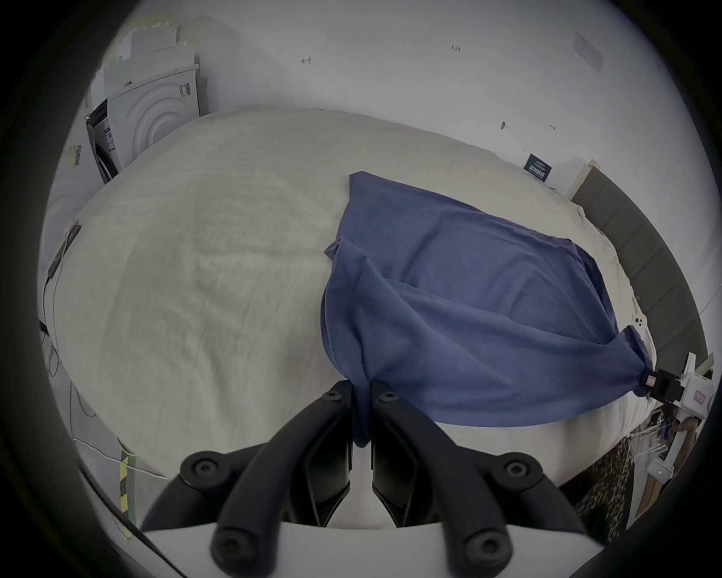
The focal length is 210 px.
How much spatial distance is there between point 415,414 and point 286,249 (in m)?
0.20

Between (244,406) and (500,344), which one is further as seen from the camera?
(500,344)

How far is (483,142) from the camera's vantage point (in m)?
0.78

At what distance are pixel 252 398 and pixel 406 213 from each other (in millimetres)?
274

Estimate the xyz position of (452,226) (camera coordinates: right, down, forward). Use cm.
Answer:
(12.8, -8.9, 27.5)

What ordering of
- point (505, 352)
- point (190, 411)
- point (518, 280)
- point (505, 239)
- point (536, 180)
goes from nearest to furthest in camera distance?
point (190, 411) → point (505, 352) → point (518, 280) → point (505, 239) → point (536, 180)

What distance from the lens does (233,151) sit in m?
0.35

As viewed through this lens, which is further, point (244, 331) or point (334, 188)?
point (334, 188)

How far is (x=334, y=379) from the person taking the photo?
158mm

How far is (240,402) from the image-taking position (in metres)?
0.13

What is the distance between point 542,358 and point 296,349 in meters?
0.27

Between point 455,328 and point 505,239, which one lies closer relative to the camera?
point 455,328

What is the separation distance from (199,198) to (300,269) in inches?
9.24

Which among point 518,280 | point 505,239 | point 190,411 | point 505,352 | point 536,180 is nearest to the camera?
point 190,411

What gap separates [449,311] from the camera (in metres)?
0.19

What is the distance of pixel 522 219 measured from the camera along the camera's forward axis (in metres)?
0.38

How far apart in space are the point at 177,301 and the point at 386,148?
50.8cm

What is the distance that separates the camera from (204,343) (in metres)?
0.15

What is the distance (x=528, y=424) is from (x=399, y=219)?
0.947 feet

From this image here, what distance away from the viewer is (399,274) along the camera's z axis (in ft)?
0.70

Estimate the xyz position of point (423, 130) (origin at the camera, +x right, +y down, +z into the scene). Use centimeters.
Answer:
(26.3, -67.3, 71.5)

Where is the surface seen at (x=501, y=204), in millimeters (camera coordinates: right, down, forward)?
(320, -196, 395)

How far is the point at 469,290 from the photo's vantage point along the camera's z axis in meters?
0.22
